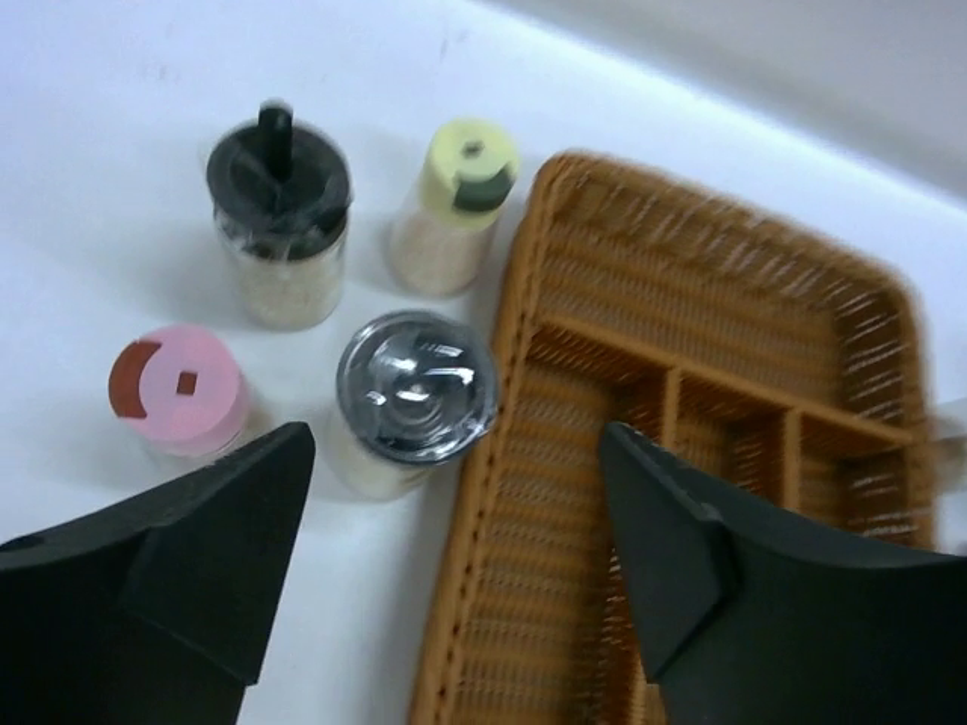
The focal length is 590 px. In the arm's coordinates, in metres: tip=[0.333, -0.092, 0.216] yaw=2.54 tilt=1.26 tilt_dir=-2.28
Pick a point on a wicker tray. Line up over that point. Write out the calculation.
Wicker tray: pixel (673, 310)
Going straight down, the gripper lands at: (359, 524)
Offset right in the picture ~ 0.209 m
Offset up in the picture ~ 0.152 m
Picture right, in the arm's axes = (cos(yaw), sin(yaw)) = (cos(2.54), sin(2.54)) = (-0.824, 0.566)
Picture up, in the arm's axes = (-sin(yaw), cos(yaw)) = (-0.566, -0.824)
Move = offset right * picture right + offset up * picture up = 0.209 * (-0.824, 0.566) + 0.152 * (-0.566, -0.824) = (-0.258, -0.007) m
New position = tip + move = (0.333, -0.092) + (-0.258, -0.007) = (0.075, -0.099) m
Length of the move = sqrt((-0.258)**2 + (-0.007)**2) = 0.258 m
Lined up to begin with (within 0.02 m)? 0.258 >= 0.02, so no
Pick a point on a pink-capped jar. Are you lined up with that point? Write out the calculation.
Pink-capped jar: pixel (179, 391)
Going straight down, the gripper lands at: (359, 524)
Offset right in the picture ~ -0.084 m
Offset up in the picture ~ 0.036 m
Picture right, in the arm's axes = (cos(yaw), sin(yaw)) = (cos(2.54), sin(2.54)) = (-0.824, 0.566)
Picture up, in the arm's axes = (-sin(yaw), cos(yaw)) = (-0.566, -0.824)
Move = offset right * picture right + offset up * picture up = -0.084 * (-0.824, 0.566) + 0.036 * (-0.566, -0.824) = (0.049, -0.077) m
New position = tip + move = (0.333, -0.092) + (0.049, -0.077) = (0.382, -0.169) m
Length of the move = sqrt(0.049**2 + (-0.077)**2) = 0.091 m
Lined up (within 0.02 m)? 0.091 >= 0.02, so no
